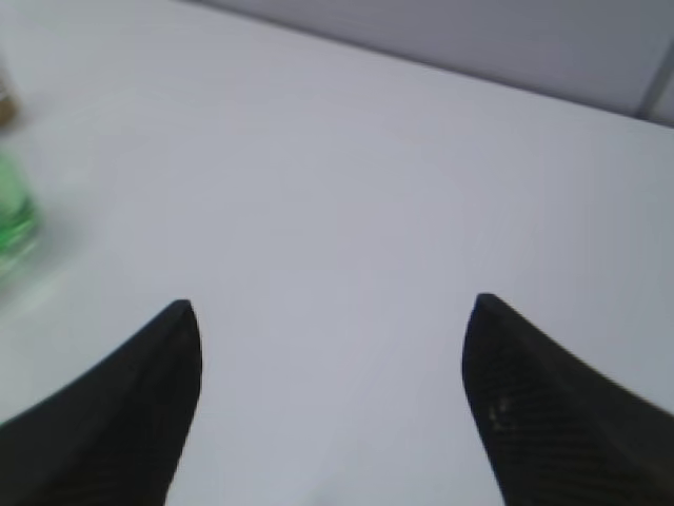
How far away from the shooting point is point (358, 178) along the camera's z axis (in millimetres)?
284

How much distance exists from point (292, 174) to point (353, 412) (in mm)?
146

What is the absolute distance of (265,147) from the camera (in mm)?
315

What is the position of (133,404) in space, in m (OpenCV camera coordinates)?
(-0.032, 0.027, 0.082)

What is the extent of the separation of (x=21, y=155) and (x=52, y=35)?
0.172m

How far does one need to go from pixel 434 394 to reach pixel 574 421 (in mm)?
127

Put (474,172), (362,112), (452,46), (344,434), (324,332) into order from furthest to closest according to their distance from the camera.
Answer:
(452,46) > (362,112) > (474,172) > (324,332) > (344,434)

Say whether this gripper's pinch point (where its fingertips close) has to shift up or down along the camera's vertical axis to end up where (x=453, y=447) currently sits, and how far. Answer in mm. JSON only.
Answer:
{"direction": "down", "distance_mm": 50}

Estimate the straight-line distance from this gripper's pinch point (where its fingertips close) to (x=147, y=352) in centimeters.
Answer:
4.4

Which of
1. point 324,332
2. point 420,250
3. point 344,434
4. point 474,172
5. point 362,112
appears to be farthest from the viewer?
point 362,112

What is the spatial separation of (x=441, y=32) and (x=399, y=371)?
26.1cm

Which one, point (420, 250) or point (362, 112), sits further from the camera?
point (362, 112)

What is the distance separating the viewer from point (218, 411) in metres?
0.199

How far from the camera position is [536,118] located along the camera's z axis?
31.4cm

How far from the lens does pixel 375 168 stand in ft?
0.950

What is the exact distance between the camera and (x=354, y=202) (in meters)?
0.272

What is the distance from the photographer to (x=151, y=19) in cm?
45.2

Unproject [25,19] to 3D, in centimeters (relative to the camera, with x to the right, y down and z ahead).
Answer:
(-28.4, -19.4, 47.1)

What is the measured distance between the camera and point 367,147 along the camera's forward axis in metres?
0.304

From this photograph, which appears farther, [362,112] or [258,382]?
[362,112]

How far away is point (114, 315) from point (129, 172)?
0.107 meters

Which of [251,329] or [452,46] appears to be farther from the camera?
[452,46]

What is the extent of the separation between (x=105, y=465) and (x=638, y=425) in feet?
0.241

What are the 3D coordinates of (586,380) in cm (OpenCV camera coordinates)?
(4.1, 2.4, 8.6)

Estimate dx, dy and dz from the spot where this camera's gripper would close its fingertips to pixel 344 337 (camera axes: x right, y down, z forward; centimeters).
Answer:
(0.4, 1.8, 9.5)

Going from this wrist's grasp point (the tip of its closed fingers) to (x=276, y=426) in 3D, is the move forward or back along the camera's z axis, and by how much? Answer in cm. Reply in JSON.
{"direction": "forward", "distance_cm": 7.2}

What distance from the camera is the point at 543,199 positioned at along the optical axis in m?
0.264
